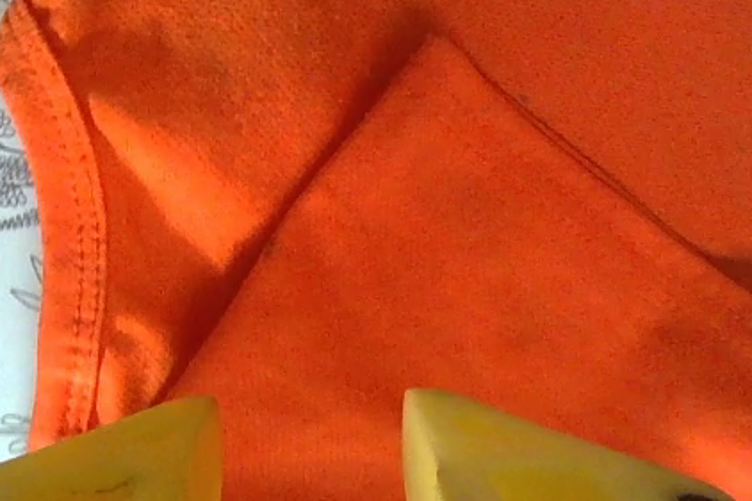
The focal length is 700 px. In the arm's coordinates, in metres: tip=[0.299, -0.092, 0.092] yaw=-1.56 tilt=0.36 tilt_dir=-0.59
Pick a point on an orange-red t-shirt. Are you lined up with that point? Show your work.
Orange-red t-shirt: at (433, 65)
Spot straight below the gripper: (248, 279)
Gap right in the picture ≈ 0.043 m
Gap up in the picture ≈ 0.049 m
Picture right, in the arm's axes = (cos(yaw), sin(yaw)) = (cos(-1.56), sin(-1.56)) = (0.011, -1.000)
Picture up, in the arm's axes = (-sin(yaw), cos(yaw)) = (1.000, 0.011)
Move = gap right × picture right + gap up × picture up = 0.043 × (0.011, -1.000) + 0.049 × (1.000, 0.011) = (0.049, -0.042) m
Target = tip + move = (0.299, -0.092) + (0.049, -0.042) = (0.348, -0.134) m
Distance to move = √(0.049² + (-0.042)²) = 0.065 m
Lined up (within 0.02 m)? 0.065 ≥ 0.02, so no
